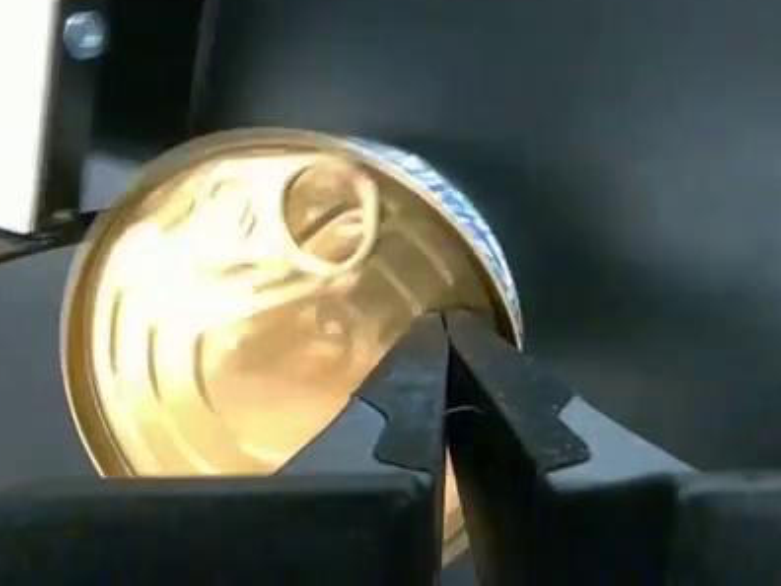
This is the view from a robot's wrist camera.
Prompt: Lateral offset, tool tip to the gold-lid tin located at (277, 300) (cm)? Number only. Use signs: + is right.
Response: -3.0

